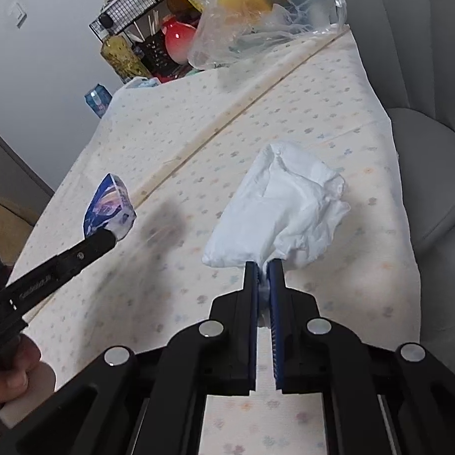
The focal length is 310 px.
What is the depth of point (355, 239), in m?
0.203
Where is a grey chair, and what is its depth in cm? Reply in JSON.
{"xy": [434, 58], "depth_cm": 53.8}
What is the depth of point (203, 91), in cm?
52.5
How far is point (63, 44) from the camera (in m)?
0.970
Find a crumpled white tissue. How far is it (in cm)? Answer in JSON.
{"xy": [285, 207], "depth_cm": 13.5}
